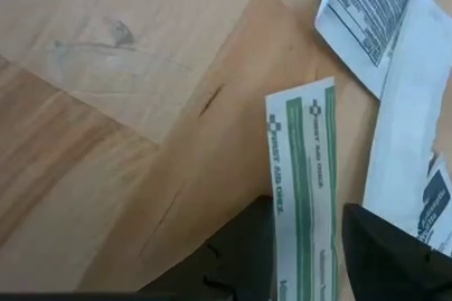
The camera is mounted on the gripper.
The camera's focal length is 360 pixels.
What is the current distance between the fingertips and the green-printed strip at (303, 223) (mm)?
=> roughly 5 millimeters
